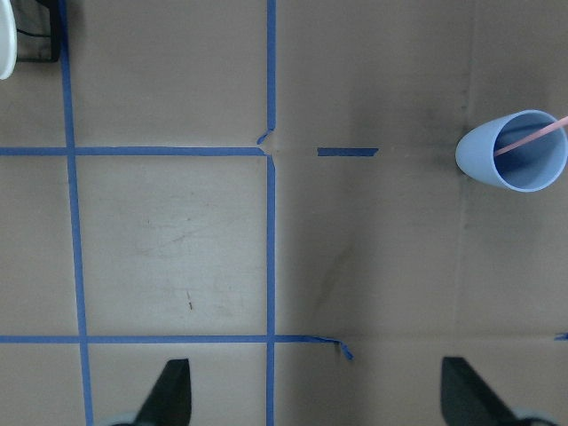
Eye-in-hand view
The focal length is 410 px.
Along the gripper's pointing direction, the cup located at [531, 166] lies ahead of the fingertips by 0.29 m.
With the gripper as reference, the cup located at [531, 166] sits to the right.
The tool-frame vertical offset from the gripper line to the cup located at [531, 166] comes out to 0.08 m up.
